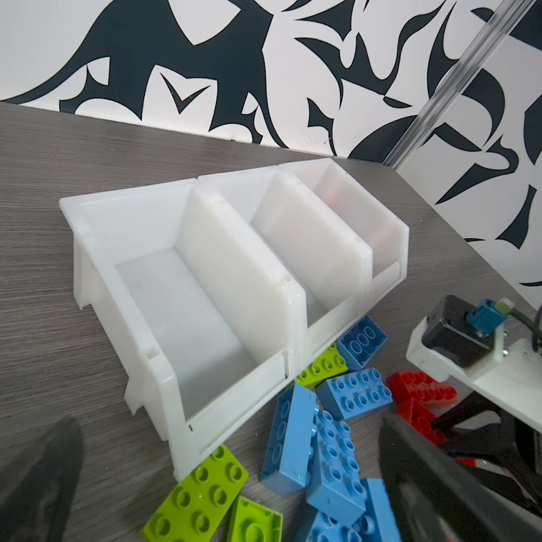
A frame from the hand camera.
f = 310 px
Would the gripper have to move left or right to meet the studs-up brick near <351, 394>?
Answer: right
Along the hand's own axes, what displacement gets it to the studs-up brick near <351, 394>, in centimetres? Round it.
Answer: right by 11 cm; down by 13 cm; forward by 13 cm
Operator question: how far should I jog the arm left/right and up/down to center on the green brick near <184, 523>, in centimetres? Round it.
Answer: left by 2 cm; down by 11 cm
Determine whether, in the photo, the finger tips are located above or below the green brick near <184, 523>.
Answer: above
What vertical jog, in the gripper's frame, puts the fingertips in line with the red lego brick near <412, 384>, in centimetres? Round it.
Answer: down by 15 cm
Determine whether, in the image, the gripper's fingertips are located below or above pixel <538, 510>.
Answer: above
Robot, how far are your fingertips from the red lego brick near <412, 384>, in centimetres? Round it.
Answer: 29 cm
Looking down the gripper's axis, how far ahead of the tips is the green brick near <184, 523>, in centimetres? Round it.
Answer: 3 cm
